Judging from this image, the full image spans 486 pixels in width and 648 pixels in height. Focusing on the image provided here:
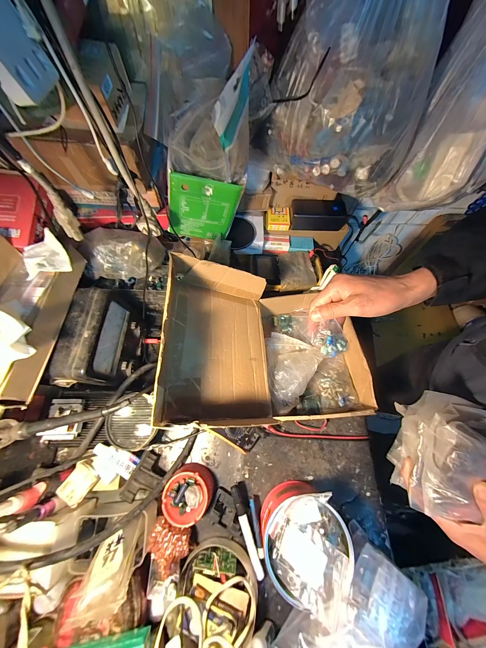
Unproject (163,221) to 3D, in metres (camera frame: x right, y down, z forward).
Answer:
(-0.187, -0.241, 0.513)

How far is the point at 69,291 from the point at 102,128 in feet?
0.783

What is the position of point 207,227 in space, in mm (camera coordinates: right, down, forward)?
(-74, -203, 458)

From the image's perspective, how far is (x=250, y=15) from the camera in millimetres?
336

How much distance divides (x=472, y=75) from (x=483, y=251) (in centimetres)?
25.0

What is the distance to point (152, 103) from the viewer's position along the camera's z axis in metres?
0.261

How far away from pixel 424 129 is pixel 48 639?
3.174 feet

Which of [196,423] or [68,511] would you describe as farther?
[68,511]

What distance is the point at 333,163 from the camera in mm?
347

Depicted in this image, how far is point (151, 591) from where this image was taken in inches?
13.94

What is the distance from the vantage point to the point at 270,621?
34.5cm

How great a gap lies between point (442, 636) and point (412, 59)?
3.179 ft

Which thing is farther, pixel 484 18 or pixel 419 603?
pixel 419 603

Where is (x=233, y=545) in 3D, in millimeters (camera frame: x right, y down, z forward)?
(-17, 383, 375)

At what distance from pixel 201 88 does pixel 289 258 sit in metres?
0.351

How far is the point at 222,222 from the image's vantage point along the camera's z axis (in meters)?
0.449

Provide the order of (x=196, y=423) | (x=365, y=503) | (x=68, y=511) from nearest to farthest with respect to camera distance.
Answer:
(x=196, y=423), (x=68, y=511), (x=365, y=503)

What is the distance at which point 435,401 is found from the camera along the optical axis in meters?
0.293

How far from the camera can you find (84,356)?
33.4 centimetres

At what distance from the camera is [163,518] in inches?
14.60

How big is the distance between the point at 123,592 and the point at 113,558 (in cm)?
4.7

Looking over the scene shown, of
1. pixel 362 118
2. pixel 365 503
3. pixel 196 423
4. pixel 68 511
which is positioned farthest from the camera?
pixel 365 503

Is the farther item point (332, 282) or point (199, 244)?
point (199, 244)
